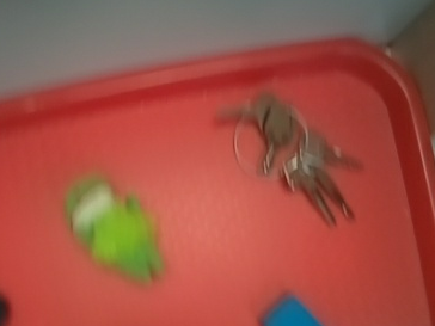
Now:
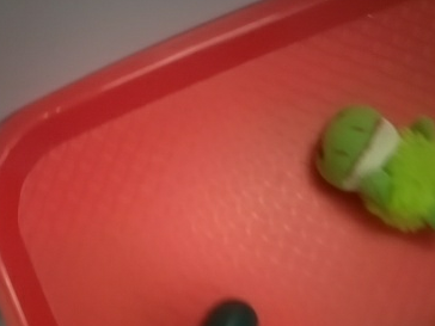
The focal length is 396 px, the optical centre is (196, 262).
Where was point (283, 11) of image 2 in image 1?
[66, 98]
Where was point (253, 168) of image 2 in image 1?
[31, 204]
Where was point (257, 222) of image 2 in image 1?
[25, 242]
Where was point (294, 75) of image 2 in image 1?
[74, 143]
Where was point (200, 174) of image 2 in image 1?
out of view
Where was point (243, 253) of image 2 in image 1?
[11, 262]
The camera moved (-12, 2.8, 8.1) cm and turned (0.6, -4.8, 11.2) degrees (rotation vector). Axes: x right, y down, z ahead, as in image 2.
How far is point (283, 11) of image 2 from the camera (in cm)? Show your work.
In image 1: (66, 98)
Lens distortion: too large to triangulate
Estimated depth ≈ 17.3 cm
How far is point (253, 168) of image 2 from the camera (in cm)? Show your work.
In image 1: (31, 204)
Lens distortion: small
Corrected for the turn = (31, 204) rotated by (-0.6, 4.8, -11.2) degrees = (61, 239)
Shift in x = 61 − 253 = -192 px
Pixels from centre = 61 − 196 = -135 px
Depth = (focal length × move right − pixels from centre × move ahead) ÷ shift = (396 × (-12) − (-135) × 8.1) ÷ (-192) = (-4752 − (-1093.5)) ÷ (-192) = -3658.5 ÷ (-192) = 19.1 cm
